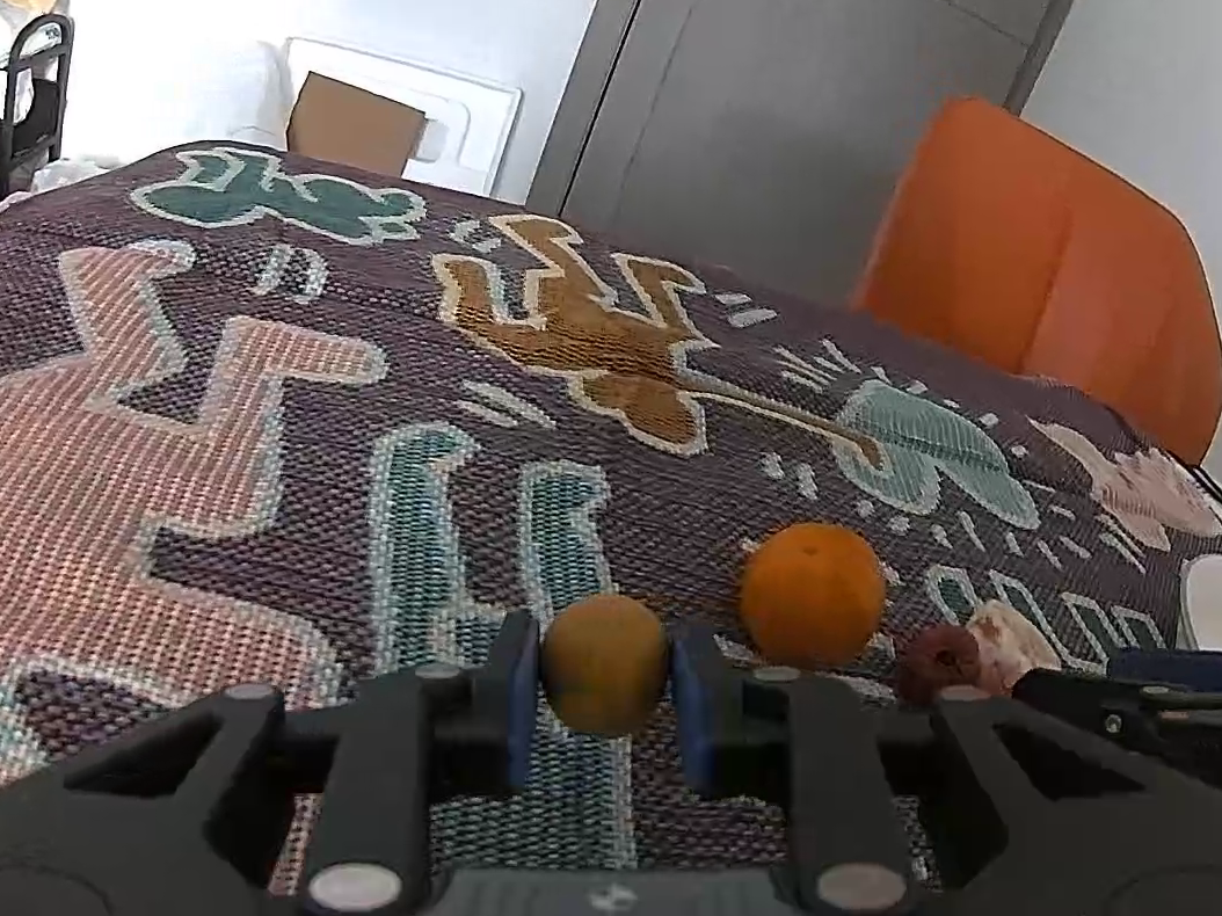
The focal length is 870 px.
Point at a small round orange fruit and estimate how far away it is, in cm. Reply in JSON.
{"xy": [815, 589], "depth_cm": 22.0}
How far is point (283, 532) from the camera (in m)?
0.203
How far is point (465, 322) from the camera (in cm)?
32.1
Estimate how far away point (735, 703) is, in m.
0.105
